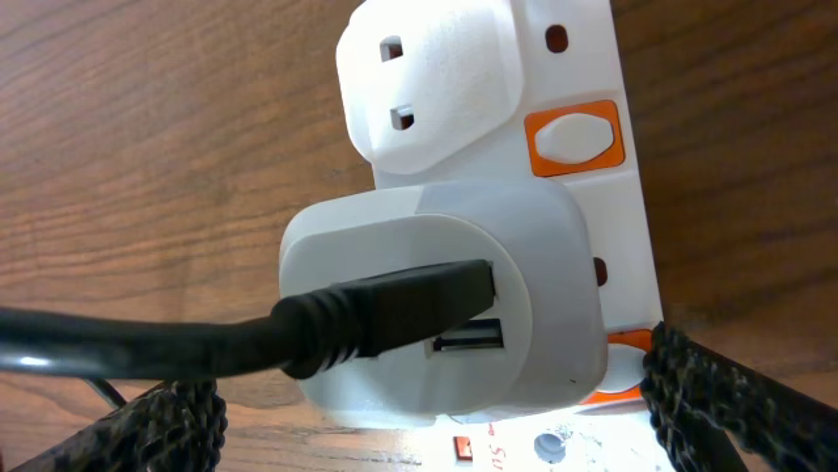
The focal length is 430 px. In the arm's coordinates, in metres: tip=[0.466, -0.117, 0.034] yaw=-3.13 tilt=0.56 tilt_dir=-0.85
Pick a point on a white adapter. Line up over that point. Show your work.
White adapter: pixel (511, 223)
Spot straight below the gripper: (413, 390)
Gap right in the image ~ 0.023 m
Gap up in the image ~ 0.037 m
Image right, in the arm's axes = (cos(yaw), sin(yaw)) = (cos(-3.13), sin(-3.13)) = (-1.000, -0.012)
Image up, in the arm's axes = (-sin(yaw), cos(yaw)) = (0.012, -1.000)
Move = gap right * image right + gap up * image up = 0.023 * (-1.000, -0.012) + 0.037 * (0.012, -1.000) = (-0.023, -0.037) m
Goal = tip + move = (0.466, -0.117) + (-0.023, -0.037) = (0.443, -0.154) m
Length of the move = sqrt((-0.023)**2 + (-0.037)**2) = 0.044 m
Lined up before moving (within 0.02 m)? 0.044 >= 0.02, so no
